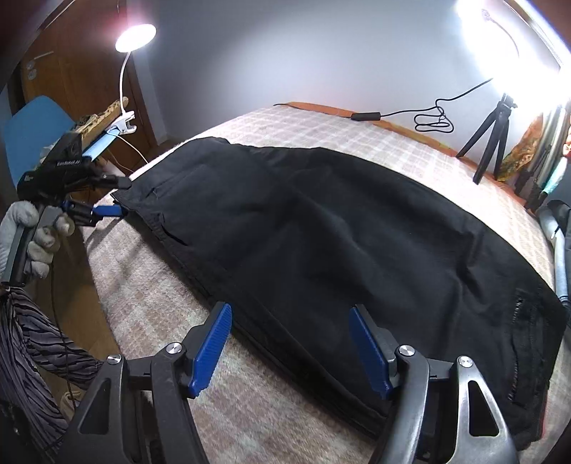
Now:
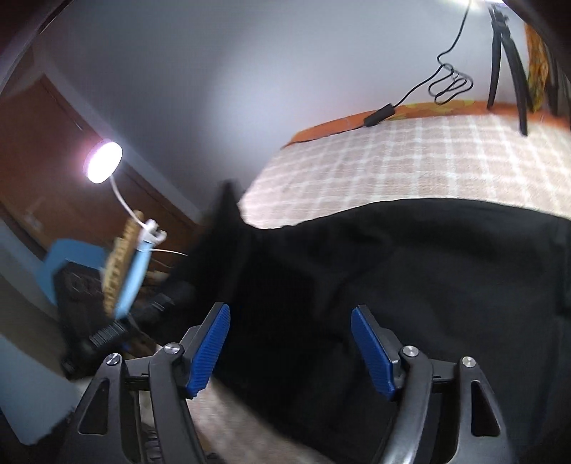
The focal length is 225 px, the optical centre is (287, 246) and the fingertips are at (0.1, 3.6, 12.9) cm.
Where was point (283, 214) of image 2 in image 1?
[252, 141]
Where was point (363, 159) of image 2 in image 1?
[335, 134]
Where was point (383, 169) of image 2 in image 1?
[346, 144]
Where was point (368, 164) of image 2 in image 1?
[337, 137]
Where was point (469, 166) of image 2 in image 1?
[414, 170]
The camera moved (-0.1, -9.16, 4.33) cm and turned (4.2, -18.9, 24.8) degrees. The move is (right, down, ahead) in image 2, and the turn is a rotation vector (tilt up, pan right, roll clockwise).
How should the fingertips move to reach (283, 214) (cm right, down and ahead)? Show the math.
In image 1: (252, 141)
Lens distortion: too large to triangulate
Depth by eye ≈ 33.2 cm
Right of the camera = (x - centre x) * depth / focal length = (283 - 287) * 33.2 / 225 = -0.6 cm
Down from the camera = (y - centre y) * depth / focal length = (214 - 246) * 33.2 / 225 = -4.7 cm
Offset = (right, down, depth) - fingertips = (-0.6, -4.7, 33.2) - (0.1, 3.6, 12.9) = (-0.7, -8.3, 20.3) cm
If I closed now, would that point be between the fingertips? no
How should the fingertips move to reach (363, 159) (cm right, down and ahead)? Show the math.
In image 1: (335, 134)
Lens distortion: too large to triangulate
Depth by eye ≈ 29.9 cm
Right of the camera ≈ 11.1 cm
Down from the camera ≈ -12.9 cm
Offset = (right, down, depth) - fingertips = (11.1, -12.9, 29.9) - (0.1, 3.6, 12.9) = (11.0, -16.5, 17.0) cm
If I closed now, would that point be between the fingertips? no
